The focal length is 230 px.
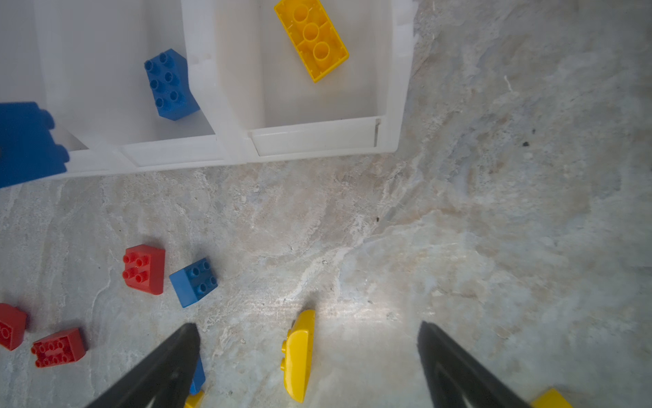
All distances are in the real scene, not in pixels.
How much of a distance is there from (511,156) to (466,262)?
85mm

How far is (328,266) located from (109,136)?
0.704 ft

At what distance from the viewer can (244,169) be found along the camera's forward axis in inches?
8.70

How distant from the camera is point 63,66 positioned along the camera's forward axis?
0.498 feet

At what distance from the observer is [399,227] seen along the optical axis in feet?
0.67

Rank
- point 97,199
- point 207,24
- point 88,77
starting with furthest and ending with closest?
point 97,199 → point 88,77 → point 207,24

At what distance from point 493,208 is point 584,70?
106mm

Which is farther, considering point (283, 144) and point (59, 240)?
point (59, 240)

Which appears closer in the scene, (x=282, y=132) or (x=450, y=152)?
(x=282, y=132)

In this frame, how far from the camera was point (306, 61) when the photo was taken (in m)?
0.18

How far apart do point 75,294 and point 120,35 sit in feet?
0.95

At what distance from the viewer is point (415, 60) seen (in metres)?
0.19

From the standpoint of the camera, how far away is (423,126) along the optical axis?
0.20 meters

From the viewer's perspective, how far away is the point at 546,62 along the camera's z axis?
179mm

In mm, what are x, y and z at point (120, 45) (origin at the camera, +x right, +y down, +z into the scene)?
(-182, -132, 192)

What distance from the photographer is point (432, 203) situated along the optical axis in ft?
0.65

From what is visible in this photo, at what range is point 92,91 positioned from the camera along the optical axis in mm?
169

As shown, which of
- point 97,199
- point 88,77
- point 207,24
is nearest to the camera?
point 207,24

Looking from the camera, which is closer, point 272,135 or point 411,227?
point 272,135

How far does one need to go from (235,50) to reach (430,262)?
0.22 m

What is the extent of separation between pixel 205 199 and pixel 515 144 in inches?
10.78

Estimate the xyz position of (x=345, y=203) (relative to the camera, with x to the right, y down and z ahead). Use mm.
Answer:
(17, 0, 209)

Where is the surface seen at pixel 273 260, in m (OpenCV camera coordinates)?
(-0.053, 0.052, 0.225)
